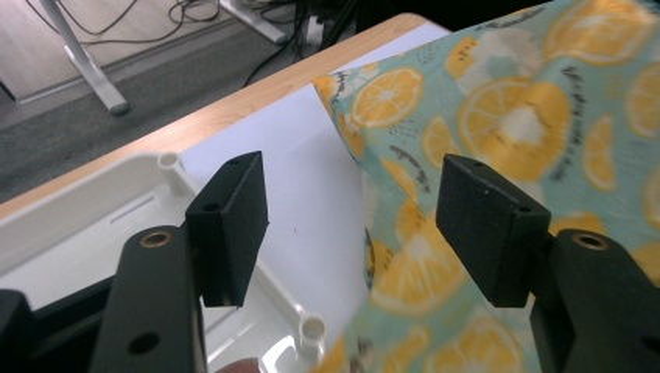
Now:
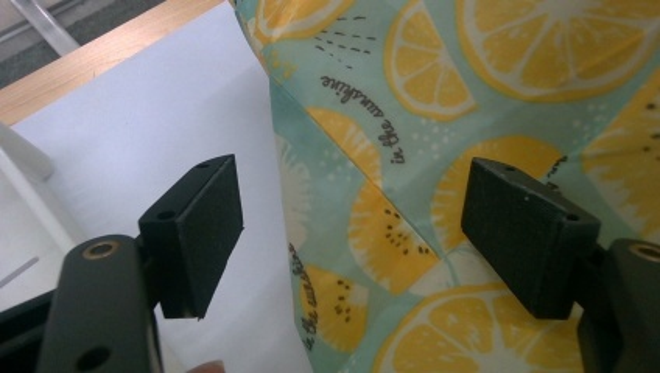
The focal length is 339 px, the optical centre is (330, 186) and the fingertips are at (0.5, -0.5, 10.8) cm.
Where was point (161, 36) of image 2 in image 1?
[250, 109]
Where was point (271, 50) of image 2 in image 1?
[366, 131]
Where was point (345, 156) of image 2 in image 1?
[397, 184]
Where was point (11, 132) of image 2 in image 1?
[180, 155]
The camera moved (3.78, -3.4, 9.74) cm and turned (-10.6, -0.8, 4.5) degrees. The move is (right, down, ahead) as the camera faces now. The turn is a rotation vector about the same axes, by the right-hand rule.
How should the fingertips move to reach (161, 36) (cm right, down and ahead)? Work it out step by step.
Match in image 1: (250, 109)
Lens distortion: small
Without the rotation = (250, 109) rotated by (10.6, 0.8, -4.5) degrees = (242, 47)
Disparity in x = 242 - 161 = 81 px
Pixels from centre = 242 - 330 = -88 px
Depth = (focal length * move right - pixels from centre * move ahead) / disparity = (339 * 3.78 - (-88) * 9.74) / 81 = (1281.42 - (-857.12)) / 81 = 2138.54 / 81 = 26.4 cm
Right of the camera ≈ -13.3 cm
Down from the camera ≈ -11.8 cm
Offset = (right, down, depth) - fingertips = (-13.3, -11.8, 26.4) - (0.5, -0.5, 10.8) = (-13.8, -11.3, 15.6) cm
If I closed now, would that point be between the fingertips? no
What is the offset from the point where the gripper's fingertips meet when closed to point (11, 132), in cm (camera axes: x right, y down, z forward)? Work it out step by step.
Match in image 1: (180, 155)
Lens distortion: small
Without the rotation = (180, 155) rotated by (10.6, 0.8, -4.5) degrees = (176, 103)
Disparity in x = 176 - 11 = 165 px
Pixels from centre = 176 - 330 = -154 px
Depth = (focal length * move right - pixels from centre * move ahead) / disparity = (339 * 3.78 - (-154) * 9.74) / 165 = (1281.42 - (-1499.96)) / 165 = 2781.38 / 165 = 16.9 cm
Right of the camera = (x - centre x) * depth / focal length = (11 - 330) * 16.9 / 339 = -15.9 cm
Down from the camera = (y - centre y) * depth / focal length = (132 - 186) * 16.9 / 339 = -2.7 cm
Offset = (right, down, depth) - fingertips = (-15.9, -2.7, 16.9) - (0.5, -0.5, 10.8) = (-16.4, -2.2, 6.1) cm
If I closed now, would that point be between the fingertips? no
